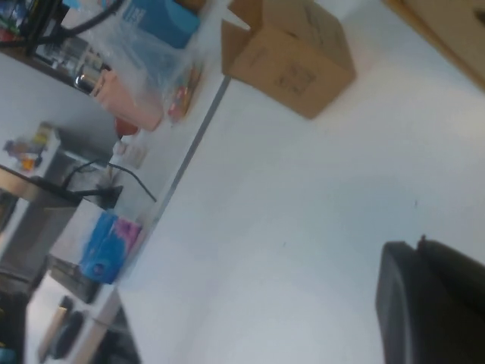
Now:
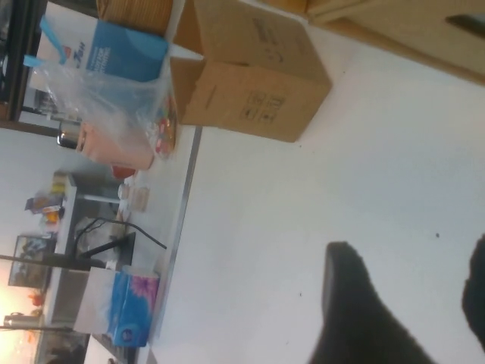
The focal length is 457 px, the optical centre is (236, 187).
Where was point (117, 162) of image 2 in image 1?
[124, 116]
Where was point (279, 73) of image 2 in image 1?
[318, 52]
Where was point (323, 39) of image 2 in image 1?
[358, 40]
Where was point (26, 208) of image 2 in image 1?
[5, 148]
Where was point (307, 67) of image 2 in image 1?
[340, 57]
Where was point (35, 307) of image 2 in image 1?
out of view
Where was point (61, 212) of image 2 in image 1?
[37, 161]
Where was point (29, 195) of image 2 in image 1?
[10, 136]
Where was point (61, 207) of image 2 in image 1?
[38, 156]
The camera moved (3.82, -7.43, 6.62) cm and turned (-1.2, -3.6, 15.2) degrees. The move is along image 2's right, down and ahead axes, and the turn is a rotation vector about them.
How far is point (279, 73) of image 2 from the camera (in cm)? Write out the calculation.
In image 1: (318, 52)
Lens distortion: small
Without the rotation = (318, 52) rotated by (1.2, 3.6, -15.2) degrees = (308, 19)
Shift in y = 19 - 73 = -54 px
Pixels from centre = 19 - 187 = -168 px
Depth = (focal length * move down - pixels from centre * move ahead) / shift = (457 * (-7.43) - (-168) * 6.62) / (-54) = (-3395.51 - (-1112.16)) / (-54) = -2283.35 / (-54) = 42.3 cm
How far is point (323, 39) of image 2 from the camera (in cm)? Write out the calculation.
In image 1: (358, 40)
Lens distortion: small
Without the rotation = (358, 40) rotated by (1.2, 3.6, -15.2) degrees = (345, -4)
Shift in y = -4 - 39 = -43 px
Pixels from centre = -4 - 187 = -191 px
Depth = (focal length * move down - pixels from centre * move ahead) / shift = (457 * (-7.43) - (-191) * 6.62) / (-43) = (-3395.51 - (-1264.42)) / (-43) = -2131.09 / (-43) = 49.6 cm
